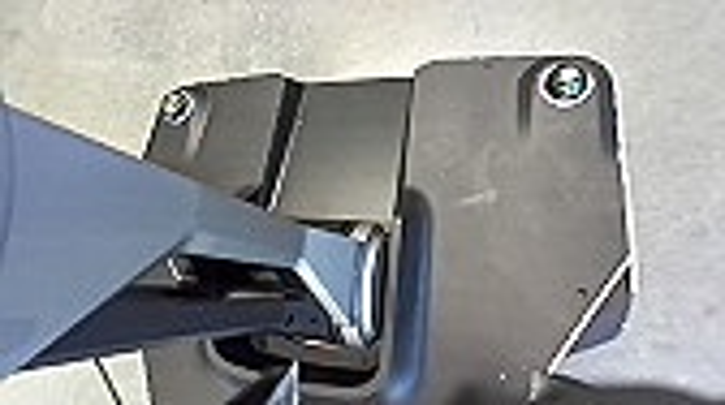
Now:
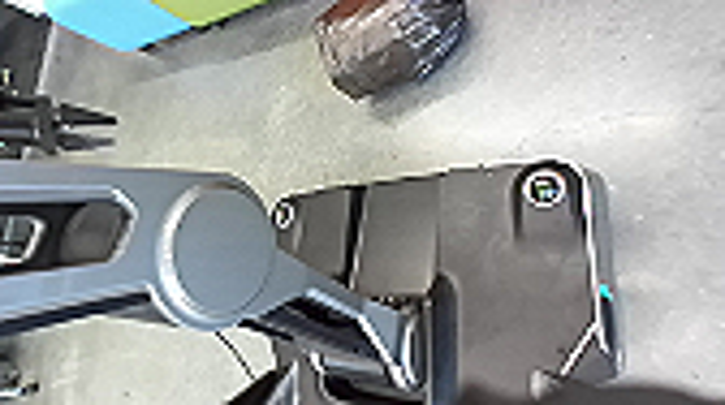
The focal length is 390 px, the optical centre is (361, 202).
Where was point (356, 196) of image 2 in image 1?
[291, 89]
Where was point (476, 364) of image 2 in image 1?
[458, 310]
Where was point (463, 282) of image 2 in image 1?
[444, 201]
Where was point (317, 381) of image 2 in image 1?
[203, 337]
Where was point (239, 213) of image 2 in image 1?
out of view
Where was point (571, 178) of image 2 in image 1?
[600, 75]
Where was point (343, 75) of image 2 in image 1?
out of view
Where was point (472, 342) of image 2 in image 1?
[453, 280]
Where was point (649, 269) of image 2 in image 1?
hidden
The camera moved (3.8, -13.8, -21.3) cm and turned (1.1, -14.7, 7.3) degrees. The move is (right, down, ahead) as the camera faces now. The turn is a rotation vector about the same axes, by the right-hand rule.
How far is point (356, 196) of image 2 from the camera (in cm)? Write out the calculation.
Match in image 1: (291, 89)
Lens distortion: small
Corrected for the turn = (291, 89) rotated by (-1.1, 14.7, -7.3) degrees = (379, 102)
Shift in y = 102 - 196 = -94 px
Pixels from centre = 102 - 202 = -100 px
Depth = (focal length · move down - pixels from centre · move ahead) / shift = (390 · (-13.8) - (-100) · (-21.3)) / (-94) = (-5382 - 2130) / (-94) = -7512 / (-94) = 79.9 cm
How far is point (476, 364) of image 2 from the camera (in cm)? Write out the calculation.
Match in image 1: (458, 310)
Lens distortion: small
Corrected for the turn = (458, 310) rotated by (-1.1, 14.7, -7.3) degrees = (591, 309)
Shift in x = 591 - 476 = 115 px
Pixels from centre = 591 - 361 = 230 px
Depth = (focal length · move right - pixels from centre · move ahead) / shift = (390 · 3.8 - 230 · (-21.3)) / 115 = (1482 - (-4899)) / 115 = 6381 / 115 = 55.5 cm
